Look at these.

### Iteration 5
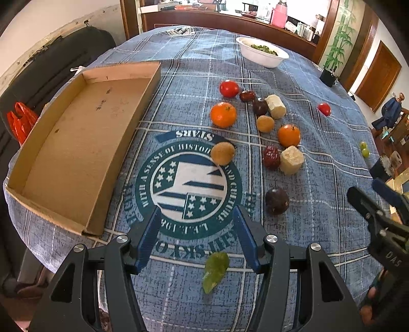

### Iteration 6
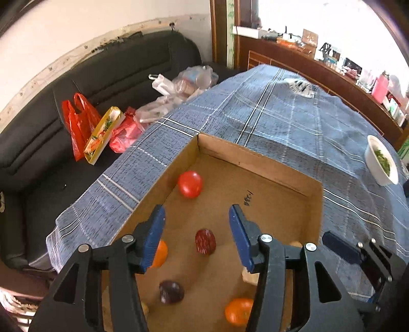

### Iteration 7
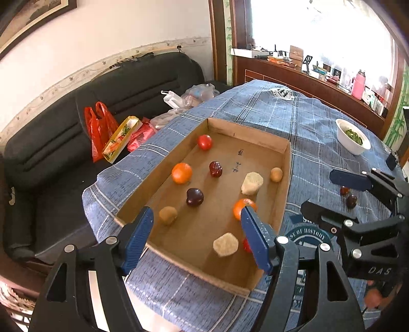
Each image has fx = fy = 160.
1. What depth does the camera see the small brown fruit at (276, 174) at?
approx. 0.258 m
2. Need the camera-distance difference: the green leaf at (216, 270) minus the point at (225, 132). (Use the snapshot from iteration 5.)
approx. -0.089 m
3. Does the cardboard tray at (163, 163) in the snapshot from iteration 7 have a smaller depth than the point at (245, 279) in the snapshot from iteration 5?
no
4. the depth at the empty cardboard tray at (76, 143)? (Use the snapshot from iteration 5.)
approx. 0.187 m
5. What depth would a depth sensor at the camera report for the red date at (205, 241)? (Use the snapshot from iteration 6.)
approx. 0.156 m
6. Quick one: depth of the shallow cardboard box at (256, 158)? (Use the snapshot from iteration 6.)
approx. 0.208 m
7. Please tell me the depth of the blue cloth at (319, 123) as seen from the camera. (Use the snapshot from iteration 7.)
approx. 0.405 m
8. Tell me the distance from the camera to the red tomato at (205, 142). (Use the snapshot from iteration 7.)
approx. 0.319 m
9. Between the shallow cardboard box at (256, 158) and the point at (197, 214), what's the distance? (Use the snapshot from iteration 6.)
approx. 0.109 m
